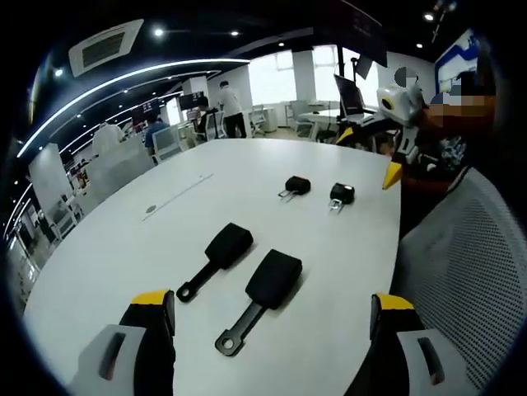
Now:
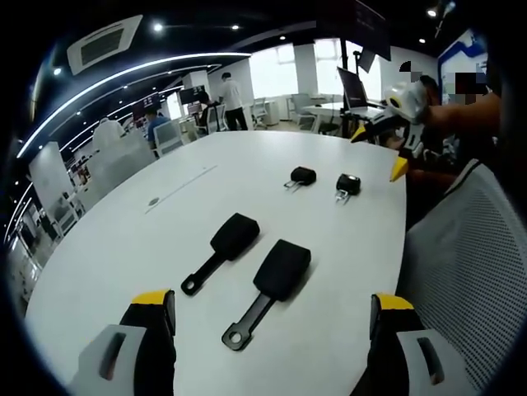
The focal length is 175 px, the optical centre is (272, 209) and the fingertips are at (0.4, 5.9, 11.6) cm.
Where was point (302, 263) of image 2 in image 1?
[293, 273]
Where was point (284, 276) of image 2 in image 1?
[275, 285]
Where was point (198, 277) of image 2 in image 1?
[192, 285]
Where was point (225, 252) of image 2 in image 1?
[219, 261]
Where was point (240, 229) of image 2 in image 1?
[234, 239]
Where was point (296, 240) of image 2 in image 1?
[288, 250]
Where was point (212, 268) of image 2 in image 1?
[207, 276]
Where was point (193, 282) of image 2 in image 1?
[187, 290]
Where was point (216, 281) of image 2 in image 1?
[210, 289]
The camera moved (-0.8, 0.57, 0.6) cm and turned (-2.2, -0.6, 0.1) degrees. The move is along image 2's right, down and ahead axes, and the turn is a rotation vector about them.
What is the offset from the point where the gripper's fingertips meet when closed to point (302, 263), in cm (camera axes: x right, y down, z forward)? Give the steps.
Same point in image 1: (293, 273)
Lens distortion: small
Corrected for the turn = (293, 273) rotated by (2.2, 0.6, -0.1) degrees = (295, 266)
Shift in x = 295 - 302 = -7 px, too small to triangulate
Estimated depth ~ 20.2 cm
Right of the camera ~ 3.6 cm
Down from the camera ~ 6.5 cm
Offset = (right, down, depth) - fingertips = (3.6, 6.5, 20.2) - (0.4, 5.9, 11.6) = (3.2, 0.6, 8.6) cm
Between the fingers? no
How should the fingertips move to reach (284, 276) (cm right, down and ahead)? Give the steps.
Same point in image 1: (275, 285)
Lens distortion: small
Corrected for the turn = (275, 285) rotated by (2.2, 0.6, -0.1) degrees = (277, 277)
Shift in x = 277 - 284 = -7 px, too small to triangulate
Estimated depth ~ 19.3 cm
Right of the camera ~ 1.4 cm
Down from the camera ~ 7.7 cm
Offset = (right, down, depth) - fingertips = (1.4, 7.7, 19.3) - (0.4, 5.9, 11.6) = (1.0, 1.8, 7.7) cm
Between the fingers? no
